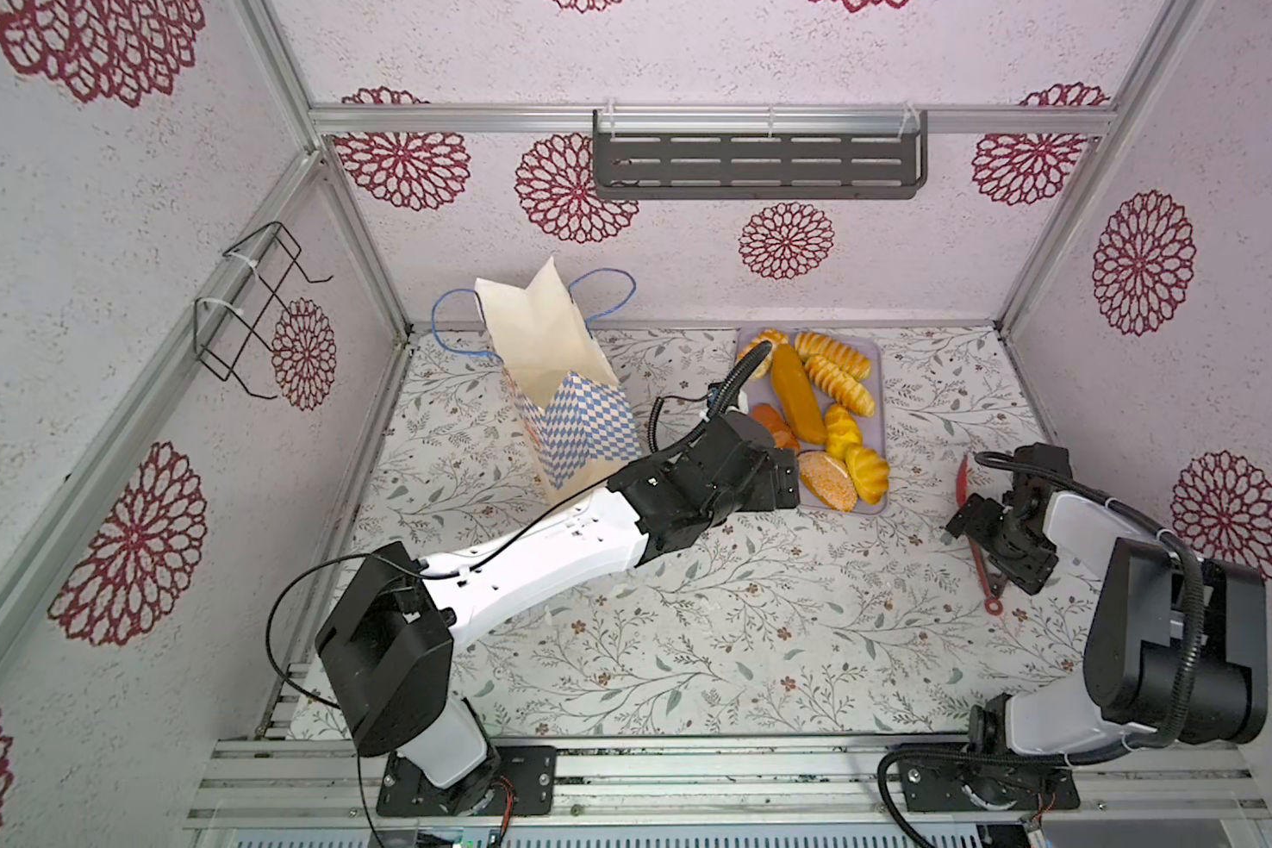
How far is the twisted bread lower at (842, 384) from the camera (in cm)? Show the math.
Physical size ≈ 14.8 cm
Edges: (807, 357), (876, 412)
Size in the image = sqrt((876 - 807)^2 + (412 - 357)^2) = 88 px
Focal length ≈ 640 px
Distance = focal length * physical size / size in the image = 640 * 14.8 / 88 = 107.6 cm
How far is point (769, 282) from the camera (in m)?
1.230
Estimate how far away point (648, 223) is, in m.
1.118
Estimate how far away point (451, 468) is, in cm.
103.6
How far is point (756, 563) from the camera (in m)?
0.935
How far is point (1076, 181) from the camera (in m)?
1.033
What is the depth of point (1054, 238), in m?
1.106
